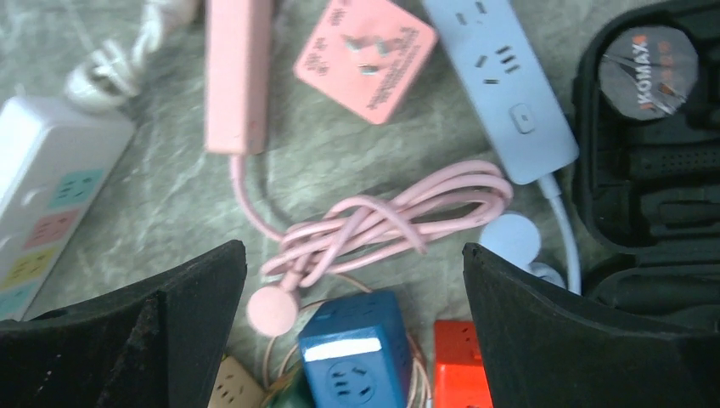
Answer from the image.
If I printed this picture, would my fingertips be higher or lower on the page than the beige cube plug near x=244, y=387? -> Higher.
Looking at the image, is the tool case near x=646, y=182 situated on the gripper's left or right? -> Right.
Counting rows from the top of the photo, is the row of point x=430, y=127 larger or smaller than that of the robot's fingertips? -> Smaller.
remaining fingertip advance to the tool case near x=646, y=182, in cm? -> 7.7 centimetres.
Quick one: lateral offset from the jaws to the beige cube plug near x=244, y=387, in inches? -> 3.7 inches left.
